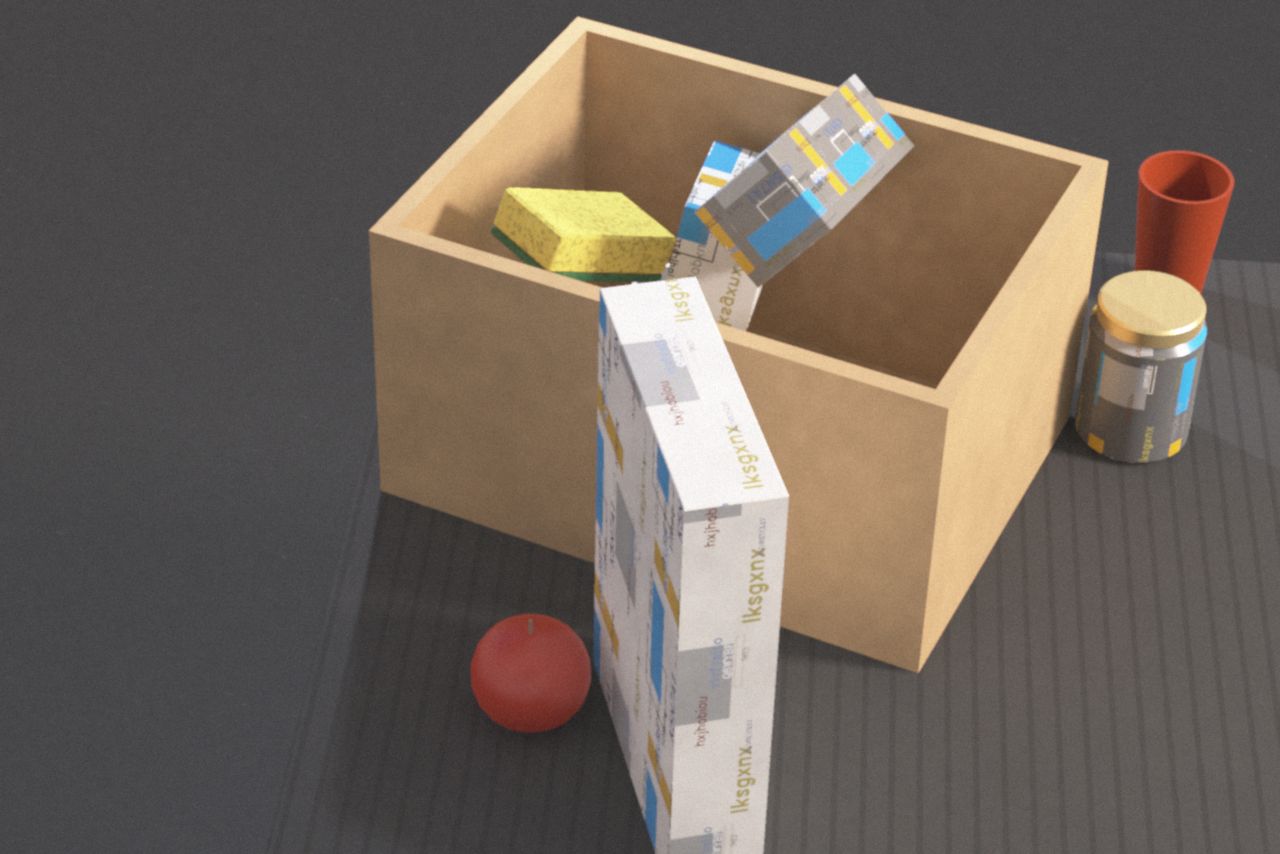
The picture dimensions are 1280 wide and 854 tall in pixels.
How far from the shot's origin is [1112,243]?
3.334 m

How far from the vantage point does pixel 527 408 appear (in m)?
1.885

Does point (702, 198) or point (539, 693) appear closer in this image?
point (539, 693)

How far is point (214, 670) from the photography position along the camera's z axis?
275.2 centimetres

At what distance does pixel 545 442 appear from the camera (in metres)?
1.896

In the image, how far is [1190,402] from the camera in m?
2.016

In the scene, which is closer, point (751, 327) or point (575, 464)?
point (575, 464)

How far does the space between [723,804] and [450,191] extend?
1.583 feet

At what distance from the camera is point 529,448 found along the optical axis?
75.02 inches

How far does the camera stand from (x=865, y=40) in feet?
12.042

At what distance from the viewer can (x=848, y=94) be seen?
195.0cm

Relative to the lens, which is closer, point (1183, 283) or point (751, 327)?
point (1183, 283)

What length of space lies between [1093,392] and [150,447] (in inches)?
51.00

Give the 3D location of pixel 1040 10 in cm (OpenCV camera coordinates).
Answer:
(52.1, -54.1, 373.8)

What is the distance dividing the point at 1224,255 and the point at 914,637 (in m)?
1.589

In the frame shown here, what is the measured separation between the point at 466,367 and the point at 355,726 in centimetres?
24.8

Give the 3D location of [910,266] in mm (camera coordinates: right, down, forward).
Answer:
(192, -114, 2046)
